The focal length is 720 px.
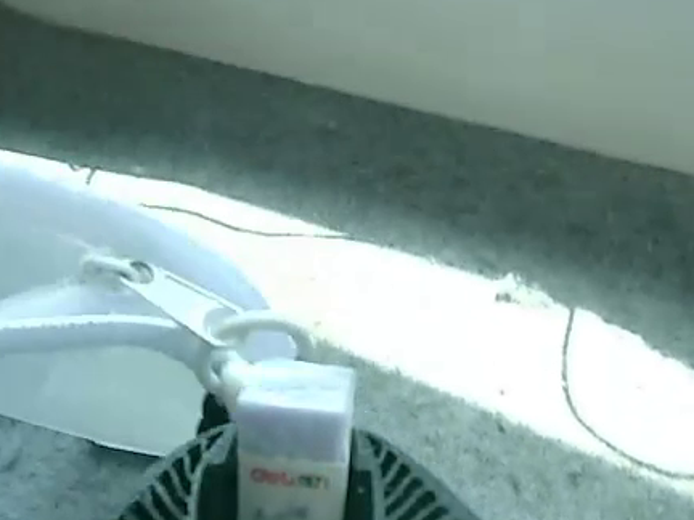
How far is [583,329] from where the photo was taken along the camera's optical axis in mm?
360

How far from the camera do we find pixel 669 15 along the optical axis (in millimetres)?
379

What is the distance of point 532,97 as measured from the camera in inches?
17.66

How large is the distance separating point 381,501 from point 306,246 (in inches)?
12.30

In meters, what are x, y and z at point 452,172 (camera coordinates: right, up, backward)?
(0.064, 0.053, -0.449)

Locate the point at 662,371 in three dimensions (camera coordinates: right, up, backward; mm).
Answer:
(148, -52, -341)

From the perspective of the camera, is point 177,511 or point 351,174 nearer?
point 177,511

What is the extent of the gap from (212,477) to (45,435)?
26.0 centimetres

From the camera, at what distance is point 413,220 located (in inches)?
16.61

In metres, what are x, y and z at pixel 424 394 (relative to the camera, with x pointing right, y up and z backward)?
(0.037, -0.063, -0.340)

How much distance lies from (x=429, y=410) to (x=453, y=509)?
9.26 inches

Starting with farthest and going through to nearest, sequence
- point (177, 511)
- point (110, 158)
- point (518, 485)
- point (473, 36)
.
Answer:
1. point (110, 158)
2. point (473, 36)
3. point (518, 485)
4. point (177, 511)

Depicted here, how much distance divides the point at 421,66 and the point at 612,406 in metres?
0.247

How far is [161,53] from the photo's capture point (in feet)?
1.851

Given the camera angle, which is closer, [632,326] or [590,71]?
[632,326]

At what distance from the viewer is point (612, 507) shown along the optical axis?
296 mm

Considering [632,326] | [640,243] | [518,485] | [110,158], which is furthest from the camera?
[110,158]

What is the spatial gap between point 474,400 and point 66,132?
0.341 m

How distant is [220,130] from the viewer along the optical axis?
1.624ft

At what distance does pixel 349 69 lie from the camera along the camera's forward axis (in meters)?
0.498

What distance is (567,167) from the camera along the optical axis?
444 mm

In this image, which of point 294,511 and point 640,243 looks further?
point 640,243

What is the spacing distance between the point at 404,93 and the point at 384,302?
0.174 metres
